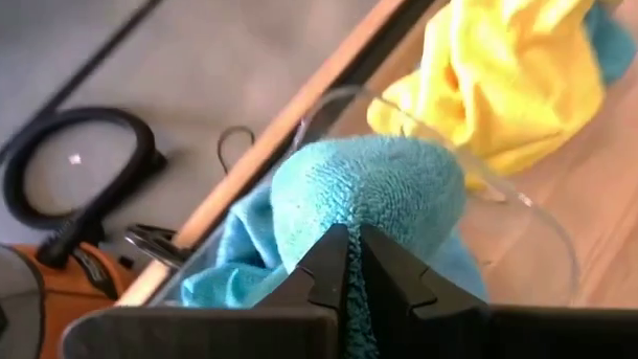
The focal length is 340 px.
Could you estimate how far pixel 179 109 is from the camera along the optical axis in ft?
4.437

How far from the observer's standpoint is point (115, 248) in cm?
122.8

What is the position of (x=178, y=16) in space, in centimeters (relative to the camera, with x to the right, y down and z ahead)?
(-61.6, -71.5, 149.0)

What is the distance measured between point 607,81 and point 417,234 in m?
0.289

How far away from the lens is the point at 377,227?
0.351 feet

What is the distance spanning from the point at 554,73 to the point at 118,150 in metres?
1.443

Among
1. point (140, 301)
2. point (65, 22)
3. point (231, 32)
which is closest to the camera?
point (140, 301)

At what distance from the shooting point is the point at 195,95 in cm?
136.0

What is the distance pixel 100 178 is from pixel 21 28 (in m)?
0.937

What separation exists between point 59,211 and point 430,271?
160.5 cm

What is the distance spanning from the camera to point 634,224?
0.852 ft

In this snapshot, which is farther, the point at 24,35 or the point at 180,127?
the point at 24,35

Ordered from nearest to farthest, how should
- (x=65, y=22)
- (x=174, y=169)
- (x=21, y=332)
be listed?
(x=21, y=332)
(x=174, y=169)
(x=65, y=22)

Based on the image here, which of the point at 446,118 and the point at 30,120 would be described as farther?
the point at 30,120

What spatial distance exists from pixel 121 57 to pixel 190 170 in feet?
2.138

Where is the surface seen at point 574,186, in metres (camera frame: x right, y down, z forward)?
(0.211, 0.006, 0.273)

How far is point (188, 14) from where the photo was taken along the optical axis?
4.873 feet

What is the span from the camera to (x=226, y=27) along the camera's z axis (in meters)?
1.433

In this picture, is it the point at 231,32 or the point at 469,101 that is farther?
the point at 231,32

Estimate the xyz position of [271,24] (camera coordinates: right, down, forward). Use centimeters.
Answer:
(-19.6, -63.8, 140.1)

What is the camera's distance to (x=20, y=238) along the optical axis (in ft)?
4.251

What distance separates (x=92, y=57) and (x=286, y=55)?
87.9cm

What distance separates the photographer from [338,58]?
32.3 centimetres
